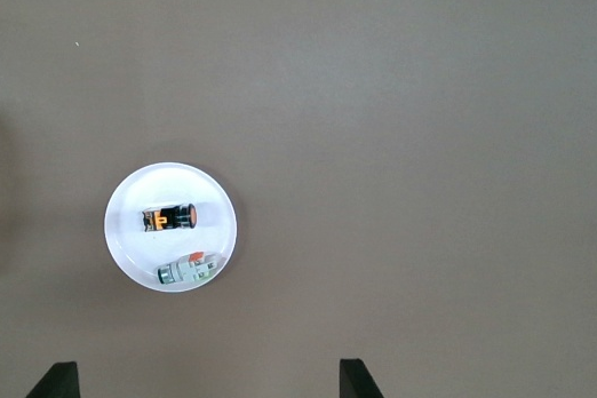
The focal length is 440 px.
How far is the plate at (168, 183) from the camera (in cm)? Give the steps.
Real size ~ 18.3 cm
Edge pixels: (104, 227), (236, 227)
Size in the image = 236 - 104 = 132 px
Depth = focal length * real size / size in the image = 440 * 18.3 / 132 = 61.0 cm
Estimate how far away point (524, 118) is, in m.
0.599
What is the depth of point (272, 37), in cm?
58.9
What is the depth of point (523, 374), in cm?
66.2
